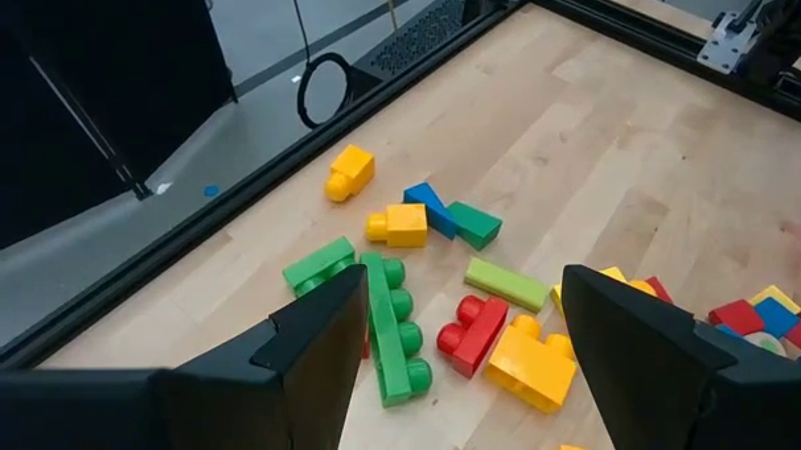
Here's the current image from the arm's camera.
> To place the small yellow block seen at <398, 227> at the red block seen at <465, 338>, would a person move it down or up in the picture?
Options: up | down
down
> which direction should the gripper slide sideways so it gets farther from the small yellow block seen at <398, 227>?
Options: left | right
right
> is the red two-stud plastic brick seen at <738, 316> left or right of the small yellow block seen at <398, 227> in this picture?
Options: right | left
right
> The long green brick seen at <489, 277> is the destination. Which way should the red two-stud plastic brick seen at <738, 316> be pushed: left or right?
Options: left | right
left
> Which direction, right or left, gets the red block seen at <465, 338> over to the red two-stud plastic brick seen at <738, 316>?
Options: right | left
right
